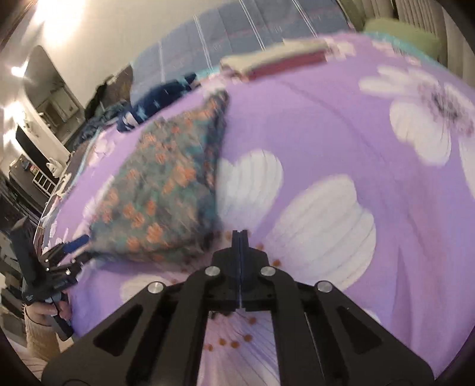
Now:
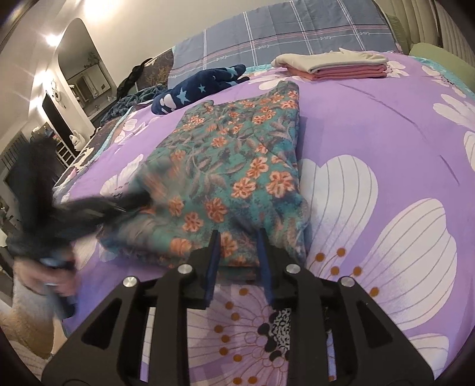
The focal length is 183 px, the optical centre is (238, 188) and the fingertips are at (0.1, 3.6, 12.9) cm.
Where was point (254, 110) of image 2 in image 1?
[188, 124]
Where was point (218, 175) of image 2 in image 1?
[155, 183]
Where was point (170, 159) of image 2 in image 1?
[127, 177]
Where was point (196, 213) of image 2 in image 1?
[140, 213]
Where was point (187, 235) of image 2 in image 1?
[134, 232]
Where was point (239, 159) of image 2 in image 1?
[169, 168]
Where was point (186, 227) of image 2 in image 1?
[134, 225]
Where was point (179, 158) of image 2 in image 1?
[133, 175]
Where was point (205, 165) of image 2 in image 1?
[149, 177]
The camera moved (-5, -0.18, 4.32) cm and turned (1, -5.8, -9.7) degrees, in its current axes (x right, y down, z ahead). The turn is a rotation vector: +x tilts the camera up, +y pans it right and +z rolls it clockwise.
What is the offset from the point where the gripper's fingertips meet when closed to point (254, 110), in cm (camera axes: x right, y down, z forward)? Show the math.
In image 1: (188, 124)
Lens distortion: too large to triangulate
Depth ≈ 22.4 cm
Right of the camera ≈ 2.2 cm
Down from the camera ≈ -10.3 cm
From the fingertips = (right, down, depth) − fingertips = (2.2, -10.3, 22.4) − (0.1, 3.6, 12.9) = (2.1, -13.9, 9.5) cm
Between the fingers? no
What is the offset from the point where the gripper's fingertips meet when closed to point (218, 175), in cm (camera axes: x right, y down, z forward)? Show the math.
In image 1: (155, 183)
Lens distortion: too large to triangulate
Depth ≈ 15.8 cm
Right of the camera = (x − centre x) × depth ÷ focal length = (218 − 238) × 15.8 ÷ 183 = -1.7 cm
Down from the camera = (y − centre y) × depth ÷ focal length = (175 − 188) × 15.8 ÷ 183 = -1.1 cm
From the fingertips = (right, down, depth) − fingertips = (-1.7, -1.1, 15.8) − (0.1, 3.6, 12.9) = (-1.8, -4.7, 2.9) cm
Between the fingers? no
